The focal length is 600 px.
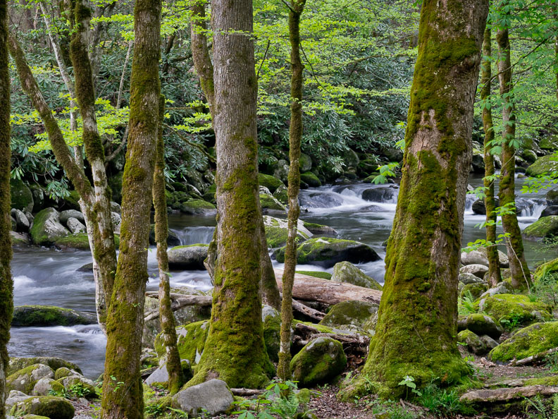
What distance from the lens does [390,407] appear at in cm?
527

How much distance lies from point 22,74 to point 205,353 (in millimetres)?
4063

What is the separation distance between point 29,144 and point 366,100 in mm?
17128

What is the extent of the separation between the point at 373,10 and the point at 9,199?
21136 millimetres

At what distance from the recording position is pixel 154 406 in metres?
6.10

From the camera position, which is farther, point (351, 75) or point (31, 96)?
point (351, 75)

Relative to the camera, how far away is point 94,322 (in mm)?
12187

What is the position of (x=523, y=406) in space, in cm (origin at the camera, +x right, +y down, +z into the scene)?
(191, 157, 508)

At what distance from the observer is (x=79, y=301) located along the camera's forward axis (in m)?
13.8

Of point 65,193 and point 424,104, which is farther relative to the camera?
point 65,193

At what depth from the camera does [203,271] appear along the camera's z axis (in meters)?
15.6

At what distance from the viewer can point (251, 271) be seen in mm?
6625

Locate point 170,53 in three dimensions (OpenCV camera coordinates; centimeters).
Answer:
(-394, -560, 2149)

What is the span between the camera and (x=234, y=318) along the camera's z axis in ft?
21.4

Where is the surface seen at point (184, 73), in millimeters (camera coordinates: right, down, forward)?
(-3642, -5185, 22831)

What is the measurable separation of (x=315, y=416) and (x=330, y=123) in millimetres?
22763

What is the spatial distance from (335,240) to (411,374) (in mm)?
10581

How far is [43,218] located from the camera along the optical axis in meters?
19.2

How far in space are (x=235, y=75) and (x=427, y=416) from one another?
13.7 ft

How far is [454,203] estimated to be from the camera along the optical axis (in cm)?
560

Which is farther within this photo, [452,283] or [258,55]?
[258,55]

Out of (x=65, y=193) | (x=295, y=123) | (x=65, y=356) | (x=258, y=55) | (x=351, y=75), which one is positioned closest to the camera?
(x=295, y=123)

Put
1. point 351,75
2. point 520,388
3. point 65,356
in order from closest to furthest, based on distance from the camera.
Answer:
point 520,388
point 65,356
point 351,75
